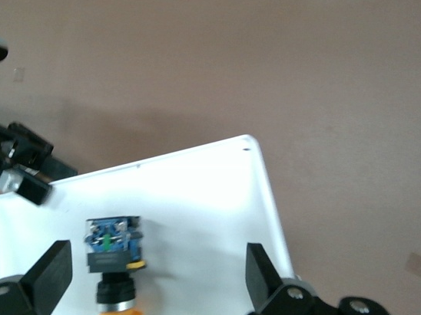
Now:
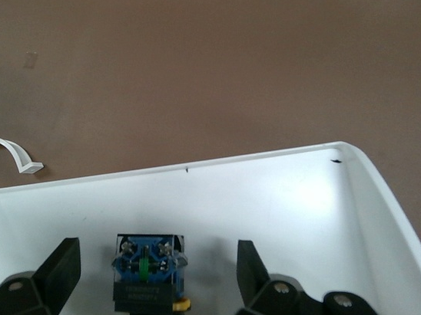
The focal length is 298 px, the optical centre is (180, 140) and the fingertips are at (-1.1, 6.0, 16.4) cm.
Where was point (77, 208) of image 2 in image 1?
[60, 203]
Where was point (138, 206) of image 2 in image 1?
[106, 197]
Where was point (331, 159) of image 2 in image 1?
[243, 148]
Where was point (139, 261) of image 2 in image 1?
[103, 237]
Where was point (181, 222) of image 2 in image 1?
[138, 206]
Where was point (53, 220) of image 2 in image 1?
[45, 214]
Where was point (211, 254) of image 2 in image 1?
[161, 227]
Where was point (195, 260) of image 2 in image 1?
[150, 233]
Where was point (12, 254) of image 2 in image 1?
[19, 243]
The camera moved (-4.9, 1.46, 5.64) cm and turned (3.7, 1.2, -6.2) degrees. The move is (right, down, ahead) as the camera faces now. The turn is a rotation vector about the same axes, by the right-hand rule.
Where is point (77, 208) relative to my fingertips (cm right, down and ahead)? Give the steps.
In image 1: (60, 203)
Lens distortion: small
Without the rotation = (60, 203) rotated by (-3.7, -1.2, 6.2) degrees = (44, 210)
Shift in x = 44 - 77 = -33 px
Pixels from centre = 44 - 180 = -136 px
Depth = (focal length * move right - pixels from centre * move ahead) / shift = (298 * (-4.9) - (-136) * 5.64) / (-33) = (-1460.2 - (-767.04)) / (-33) = -693.16 / (-33) = 21.0 cm
Right of the camera = (x - centre x) * depth / focal length = (77 - 180) * 21.0 / 298 = -7.3 cm
Down from the camera = (y - centre y) * depth / focal length = (208 - 140) * 21.0 / 298 = 4.8 cm
Offset = (right, down, depth) - fingertips = (-7.3, 4.8, 21.0) - (-1.1, 6.0, 16.4) = (-6.2, -1.2, 4.6) cm
Is that point where the fingertips would close? no
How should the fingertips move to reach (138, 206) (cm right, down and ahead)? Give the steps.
In image 1: (106, 197)
Lens distortion: small
Without the rotation = (106, 197) rotated by (-3.7, -1.2, 6.2) degrees = (91, 209)
Shift in x = 91 - 138 = -47 px
Pixels from centre = 91 - 180 = -89 px
Depth = (focal length * move right - pixels from centre * move ahead) / shift = (298 * (-4.9) - (-89) * 5.64) / (-47) = (-1460.2 - (-501.96)) / (-47) = -958.24 / (-47) = 20.4 cm
Right of the camera = (x - centre x) * depth / focal length = (138 - 180) * 20.4 / 298 = -2.9 cm
Down from the camera = (y - centre y) * depth / focal length = (206 - 140) * 20.4 / 298 = 4.5 cm
Offset = (right, down, depth) - fingertips = (-2.9, 4.5, 20.4) - (-1.1, 6.0, 16.4) = (-1.8, -1.5, 4.0) cm
Is that point where the fingertips would close? no
